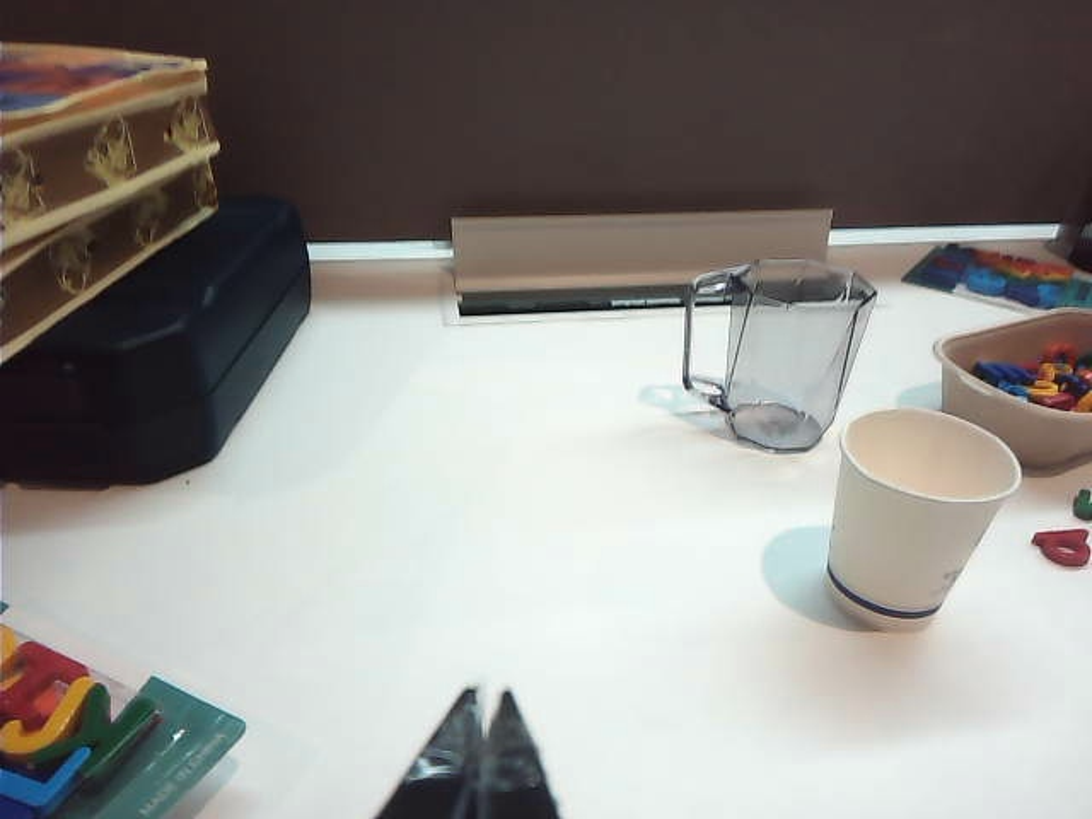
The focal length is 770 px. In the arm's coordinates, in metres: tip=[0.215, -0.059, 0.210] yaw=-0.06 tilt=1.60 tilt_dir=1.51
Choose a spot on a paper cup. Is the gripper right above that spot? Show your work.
Paper cup: pixel (927, 478)
Spot straight below the gripper: below the image
Offset right in the image ≈ 0.184 m
Offset up in the image ≈ 0.256 m
Image right, in the arm's axes = (cos(yaw), sin(yaw)) = (cos(-0.06), sin(-0.06)) = (0.998, -0.060)
Image up, in the arm's axes = (-sin(yaw), cos(yaw)) = (0.060, 0.998)
Move = offset right × image right + offset up × image up = 0.184 × (0.998, -0.060) + 0.256 × (0.060, 0.998) = (0.199, 0.244) m
New position = tip + move = (0.215, -0.059) + (0.199, 0.244) = (0.414, 0.185) m
Length of the move = √(0.199² + 0.244²) = 0.315 m
Lined up (within 0.02 m)? 0.315 ≥ 0.02, so no
